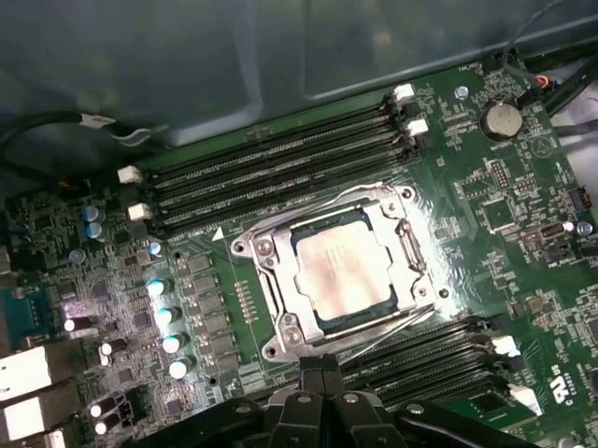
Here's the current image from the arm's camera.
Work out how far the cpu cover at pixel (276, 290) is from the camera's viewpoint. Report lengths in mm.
It's roughly 187 mm from the lens.
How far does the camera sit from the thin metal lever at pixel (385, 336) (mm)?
It's about 187 mm away.
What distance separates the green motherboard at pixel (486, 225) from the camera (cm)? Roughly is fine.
It's 20 cm away.
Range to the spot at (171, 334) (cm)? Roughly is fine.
Approximately 19 cm.
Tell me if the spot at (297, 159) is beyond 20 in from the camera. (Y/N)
N
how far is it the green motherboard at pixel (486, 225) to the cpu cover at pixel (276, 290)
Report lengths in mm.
I get 119 mm.
